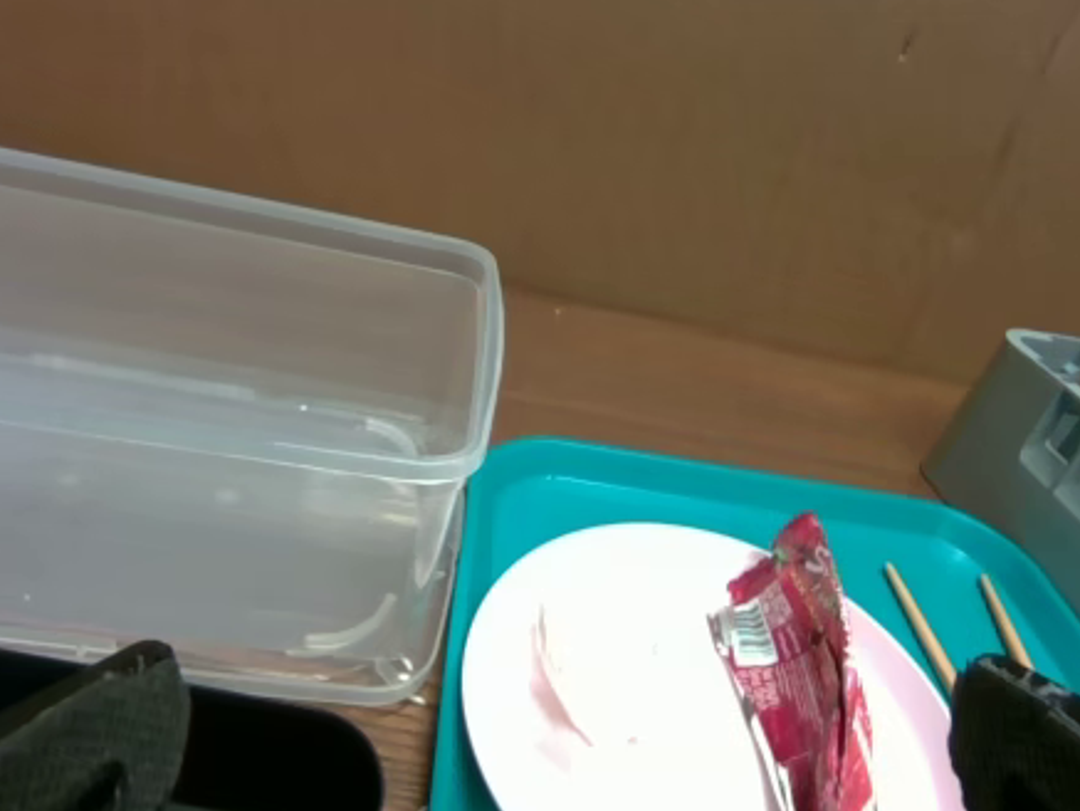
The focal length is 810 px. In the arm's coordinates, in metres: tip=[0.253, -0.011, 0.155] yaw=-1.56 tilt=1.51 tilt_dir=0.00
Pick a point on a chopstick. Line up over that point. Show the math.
Chopstick: pixel (997, 609)
Going straight down, the gripper lands: below the image
Gap right in the image ≈ 0.254 m
Gap up in the image ≈ 0.229 m
Image right, in the arm's axes = (cos(yaw), sin(yaw)) = (cos(-1.56), sin(-1.56)) = (0.011, -1.000)
Image up, in the arm's axes = (-sin(yaw), cos(yaw)) = (1.000, 0.011)
Move = gap right · image right + gap up · image up = 0.254 · (0.011, -1.000) + 0.229 · (1.000, 0.011) = (0.232, -0.251) m
Target = tip + move = (0.253, -0.011) + (0.232, -0.251) = (0.485, -0.262) m
Length of the move = √(0.232² + (-0.251)²) = 0.342 m
Lined up before the move (within 0.02 m)? 0.342 ≥ 0.02, so no
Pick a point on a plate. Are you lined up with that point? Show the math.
Plate: pixel (673, 787)
Going straight down, the gripper lands: below the image
Gap right in the image ≈ 0.074 m
Gap up in the image ≈ 0.105 m
Image right, in the arm's axes = (cos(yaw), sin(yaw)) = (cos(-1.56), sin(-1.56)) = (0.011, -1.000)
Image up, in the arm's axes = (-sin(yaw), cos(yaw)) = (1.000, 0.011)
Move = gap right · image right + gap up · image up = 0.074 · (0.011, -1.000) + 0.105 · (1.000, 0.011) = (0.106, -0.073) m
Target = tip + move = (0.253, -0.011) + (0.106, -0.073) = (0.359, -0.084) m
Length of the move = √(0.106² + (-0.073)²) = 0.129 m
Lined up (within 0.02 m)? 0.129 ≥ 0.02, so no
